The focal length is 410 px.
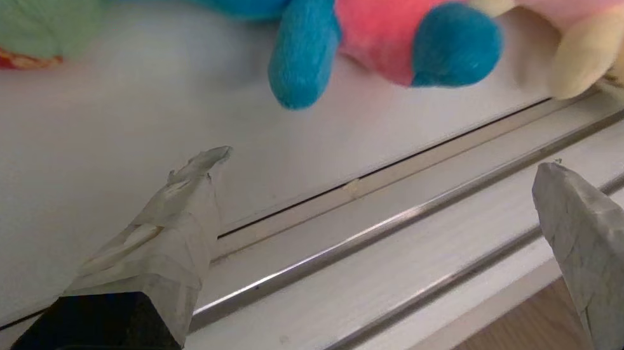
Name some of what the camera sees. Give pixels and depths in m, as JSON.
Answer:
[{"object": "ribbed metal floor track", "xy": [384, 231], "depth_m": 0.227}, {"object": "blue toy", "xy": [297, 44], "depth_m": 0.185}]

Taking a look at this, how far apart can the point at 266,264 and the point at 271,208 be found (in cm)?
2.8

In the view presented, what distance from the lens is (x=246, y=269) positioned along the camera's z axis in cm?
20.7

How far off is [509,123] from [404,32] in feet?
0.379

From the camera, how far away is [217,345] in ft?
0.644

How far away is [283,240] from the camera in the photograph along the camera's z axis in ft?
0.700

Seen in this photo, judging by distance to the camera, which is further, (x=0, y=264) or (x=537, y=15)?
(x=537, y=15)

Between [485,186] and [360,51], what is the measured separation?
115 millimetres

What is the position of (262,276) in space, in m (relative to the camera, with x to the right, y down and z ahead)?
(-0.024, 0.051, 0.208)

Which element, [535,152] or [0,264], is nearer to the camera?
[0,264]

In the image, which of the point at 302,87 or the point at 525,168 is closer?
the point at 302,87

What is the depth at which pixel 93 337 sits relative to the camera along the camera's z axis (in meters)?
0.071

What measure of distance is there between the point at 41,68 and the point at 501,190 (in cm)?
25.4

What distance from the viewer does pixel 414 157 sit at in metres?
0.240

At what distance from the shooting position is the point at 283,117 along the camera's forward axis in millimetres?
222

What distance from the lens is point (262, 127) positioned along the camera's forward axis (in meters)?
0.219

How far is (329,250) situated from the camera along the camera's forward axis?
0.218 m

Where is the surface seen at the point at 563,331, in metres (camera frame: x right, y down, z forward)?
(0.204, 0.127, 0.313)
